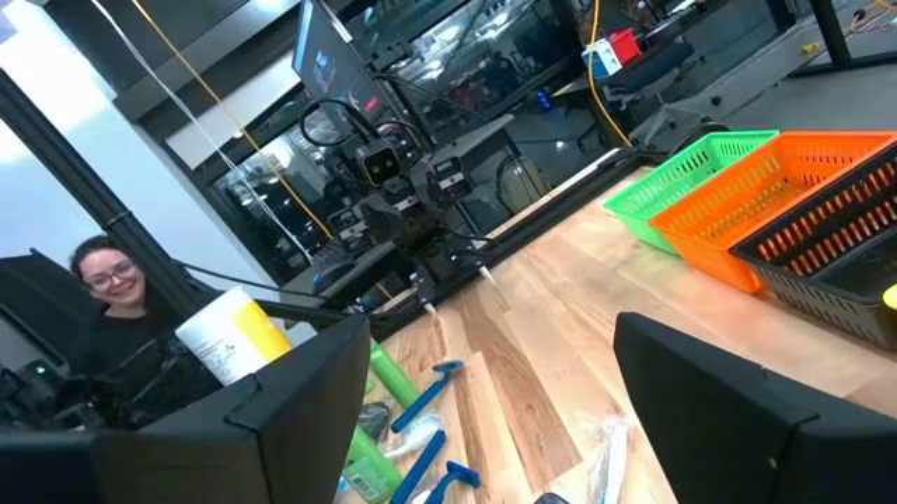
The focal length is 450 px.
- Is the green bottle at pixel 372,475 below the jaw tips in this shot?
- Yes.
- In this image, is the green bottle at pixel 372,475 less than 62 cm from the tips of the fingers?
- Yes.
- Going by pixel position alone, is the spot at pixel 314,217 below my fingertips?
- No.
